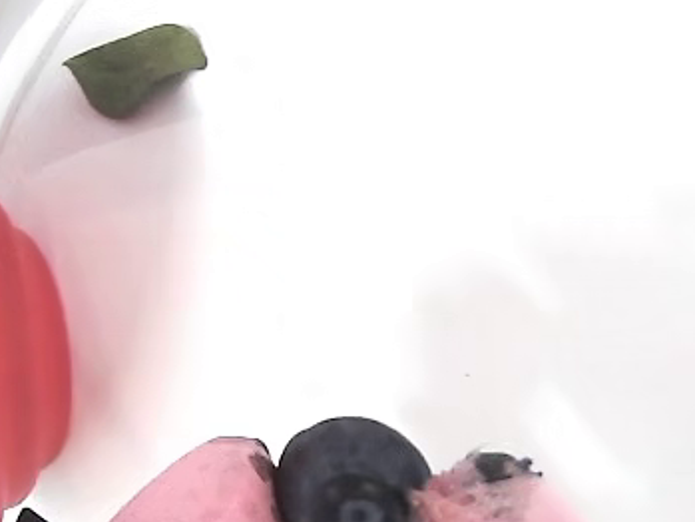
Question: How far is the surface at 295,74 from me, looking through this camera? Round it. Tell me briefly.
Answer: The estimated depth of the surface at 295,74 from the camera is 0.13 m.

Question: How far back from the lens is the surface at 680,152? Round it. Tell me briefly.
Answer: The camera sees the surface at 680,152 at a depth of 0.14 m.

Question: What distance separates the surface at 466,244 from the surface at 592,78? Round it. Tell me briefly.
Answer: The surface at 592,78 lies at a distance from the surface at 466,244 of about 0.04 m.

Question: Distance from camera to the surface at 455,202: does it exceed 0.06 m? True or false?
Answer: True

